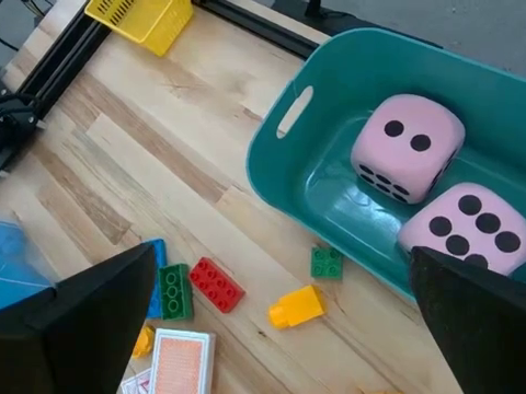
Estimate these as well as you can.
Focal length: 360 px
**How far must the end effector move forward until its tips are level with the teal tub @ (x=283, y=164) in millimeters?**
275 millimeters

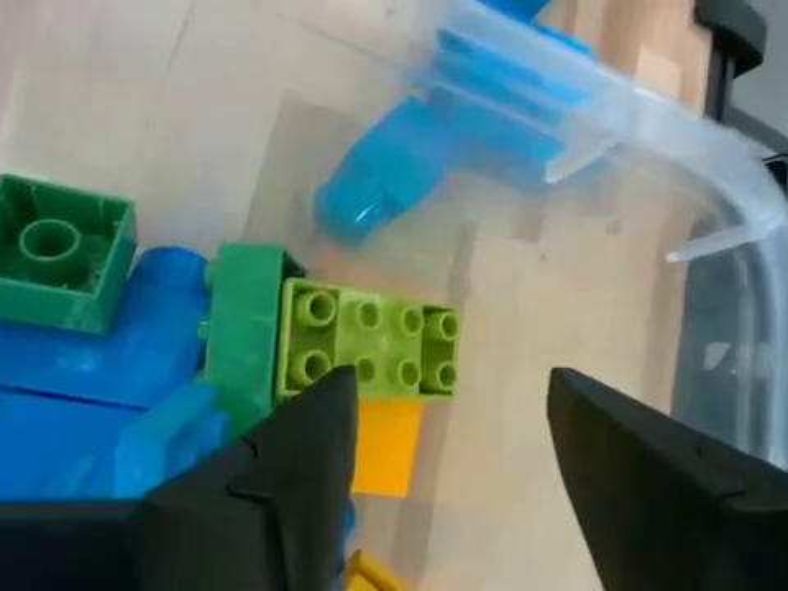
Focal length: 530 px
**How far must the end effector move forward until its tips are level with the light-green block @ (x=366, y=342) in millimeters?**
50 millimeters

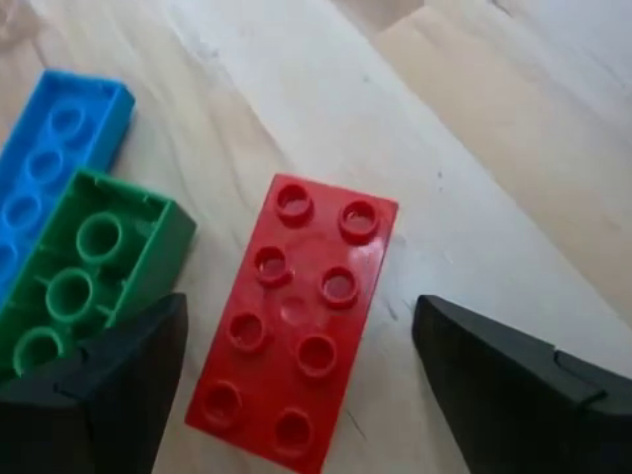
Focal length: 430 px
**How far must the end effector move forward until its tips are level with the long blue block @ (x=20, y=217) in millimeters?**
16 millimeters

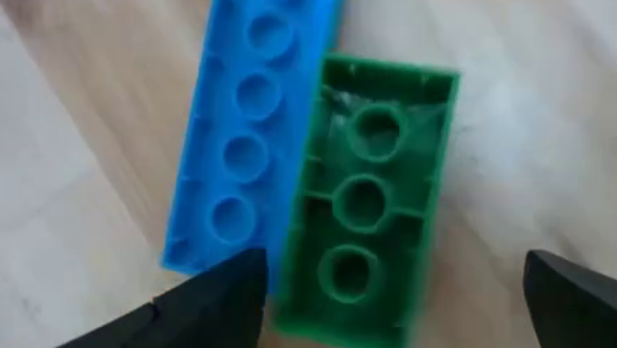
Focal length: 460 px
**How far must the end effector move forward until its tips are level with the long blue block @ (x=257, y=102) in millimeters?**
19 millimeters

